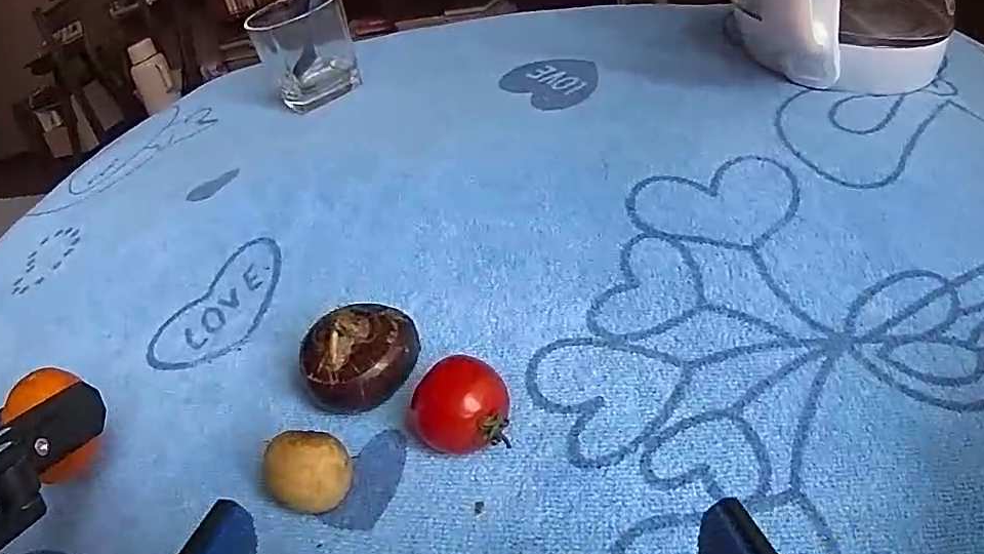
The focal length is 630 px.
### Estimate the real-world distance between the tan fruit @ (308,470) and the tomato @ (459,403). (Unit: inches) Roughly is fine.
approximately 2 in

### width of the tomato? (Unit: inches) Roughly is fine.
approximately 1 in

